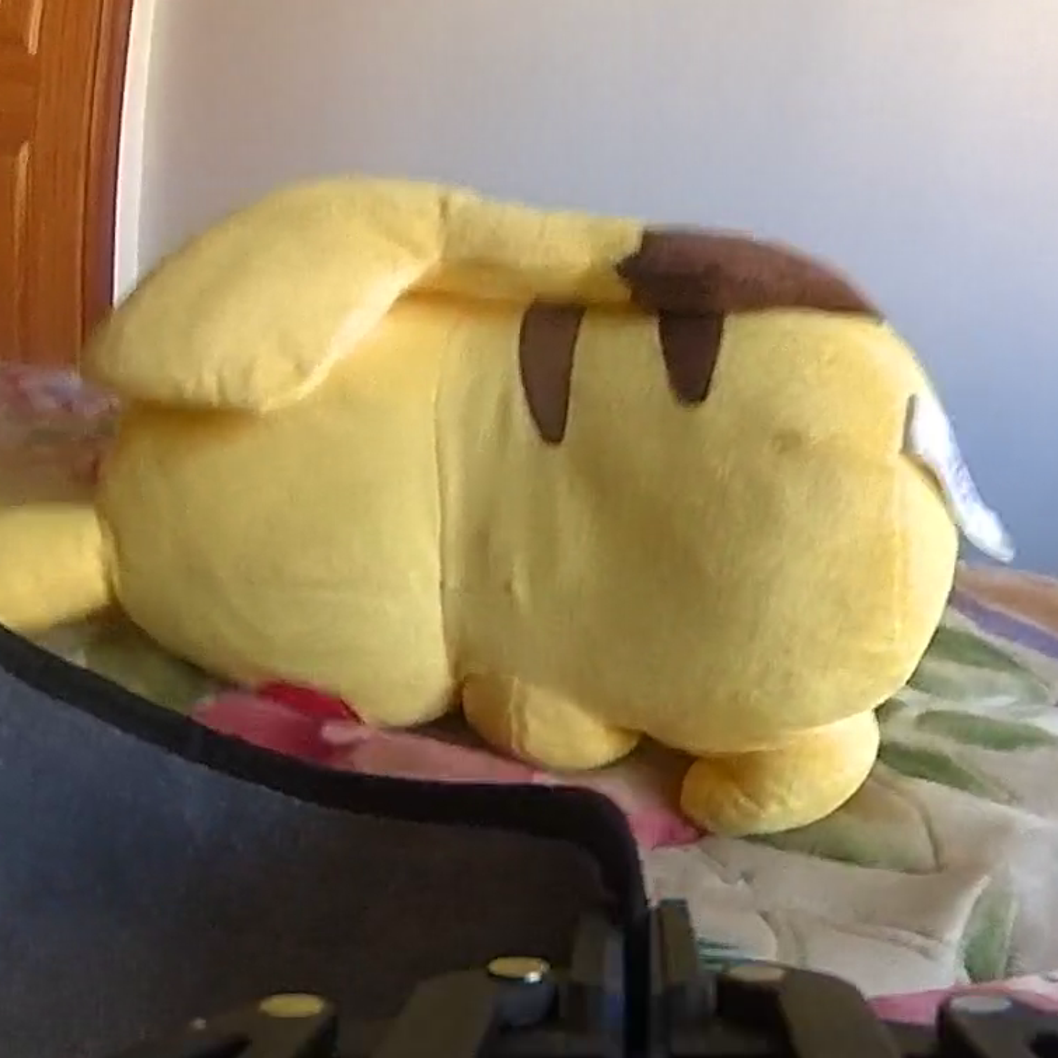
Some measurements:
Can you estimate how wide the large yellow plush toy actually is? Roughly is fine.
Answer: 21 cm
What is the distance between the large yellow plush toy at pixel column 597, row 485 and the grey underside at pixel column 44, row 852, measured point to point? Roughly is fine.
Answer: 24 cm
I'd like the distance from the camera to the large yellow plush toy. Roughly is fine.
Answer: 37 cm
